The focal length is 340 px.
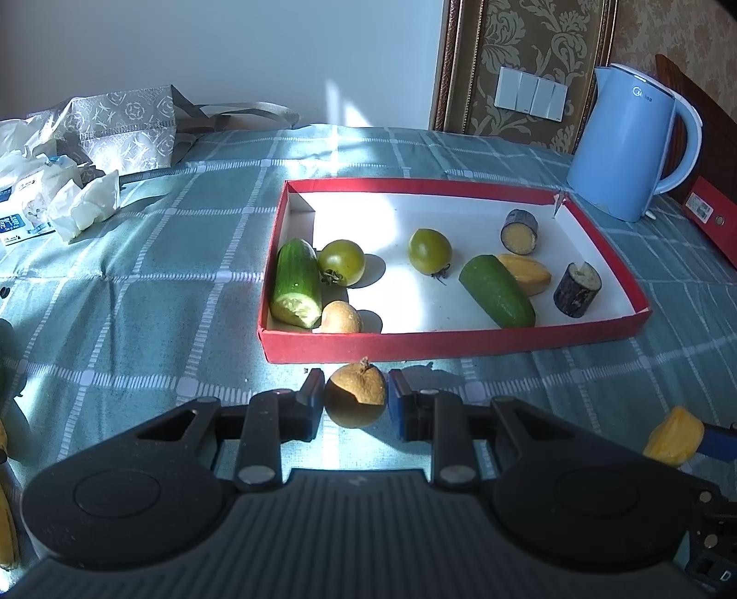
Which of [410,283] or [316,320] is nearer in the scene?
[316,320]

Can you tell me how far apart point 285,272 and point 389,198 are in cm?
16.2

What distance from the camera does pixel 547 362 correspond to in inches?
8.66

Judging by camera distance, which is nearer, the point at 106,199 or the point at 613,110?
the point at 106,199

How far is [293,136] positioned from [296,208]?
0.23 m

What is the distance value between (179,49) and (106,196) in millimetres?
458

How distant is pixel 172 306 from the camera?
0.23 m

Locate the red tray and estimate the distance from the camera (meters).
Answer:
(460,345), 0.207 meters

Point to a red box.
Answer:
[711,213]

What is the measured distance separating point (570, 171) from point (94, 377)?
0.66 m

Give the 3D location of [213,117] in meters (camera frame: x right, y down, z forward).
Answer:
(-0.252, -0.306, 0.508)

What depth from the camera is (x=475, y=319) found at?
245mm

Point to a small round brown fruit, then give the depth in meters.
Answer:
[356, 400], 0.134 meters

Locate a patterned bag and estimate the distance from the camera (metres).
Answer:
(125, 126), 0.356 metres

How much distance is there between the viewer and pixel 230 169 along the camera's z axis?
1.311 feet

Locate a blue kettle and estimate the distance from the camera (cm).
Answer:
[632,143], 34.2 cm

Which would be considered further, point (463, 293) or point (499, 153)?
point (499, 153)

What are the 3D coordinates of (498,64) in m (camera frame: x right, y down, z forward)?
(0.276, -0.446, 0.520)

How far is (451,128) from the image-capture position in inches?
24.06

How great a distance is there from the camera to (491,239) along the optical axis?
31.5 centimetres

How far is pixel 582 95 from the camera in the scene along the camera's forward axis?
1.805 ft

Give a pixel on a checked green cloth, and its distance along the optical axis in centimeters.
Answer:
(138,285), 24.8 centimeters

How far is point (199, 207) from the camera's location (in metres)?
0.34
